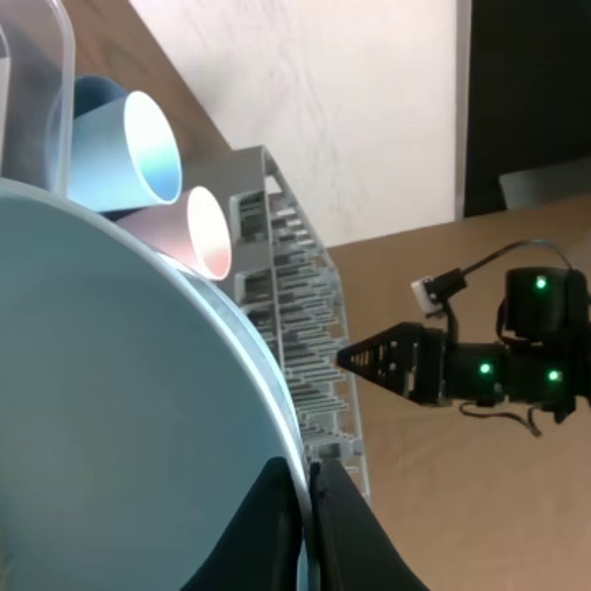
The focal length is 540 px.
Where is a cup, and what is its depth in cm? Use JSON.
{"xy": [123, 178], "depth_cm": 34.5}
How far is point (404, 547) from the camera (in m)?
1.030
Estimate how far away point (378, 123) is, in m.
0.938
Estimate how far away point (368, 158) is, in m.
1.020
